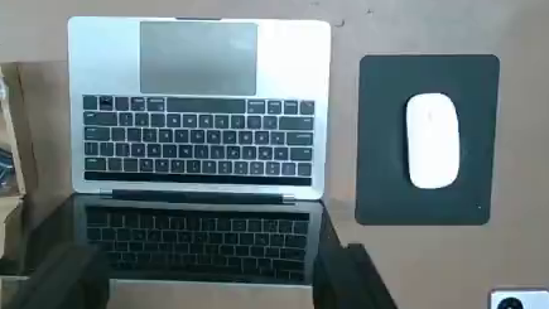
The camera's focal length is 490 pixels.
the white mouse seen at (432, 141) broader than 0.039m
yes
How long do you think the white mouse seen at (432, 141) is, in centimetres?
11.3cm
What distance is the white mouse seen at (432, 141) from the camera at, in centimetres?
55.5cm
